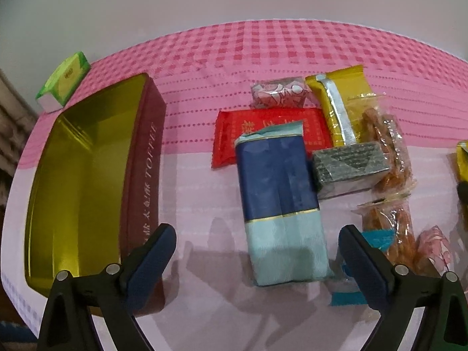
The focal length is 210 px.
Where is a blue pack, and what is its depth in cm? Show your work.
Position in the image: (279, 204)
Opposite edges: (242, 213), (317, 199)
Span in pixels = √((317 - 242)² + (213 - 199)²) = 76 px
Real span ≈ 5.2 cm
Distance from the camera = focal length × real span / span in pixels = 210 × 5.2 / 76 = 14.4 cm
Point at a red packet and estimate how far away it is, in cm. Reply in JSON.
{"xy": [228, 136], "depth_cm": 17.7}
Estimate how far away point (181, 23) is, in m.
0.315
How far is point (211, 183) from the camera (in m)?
0.171
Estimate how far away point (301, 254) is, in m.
0.123
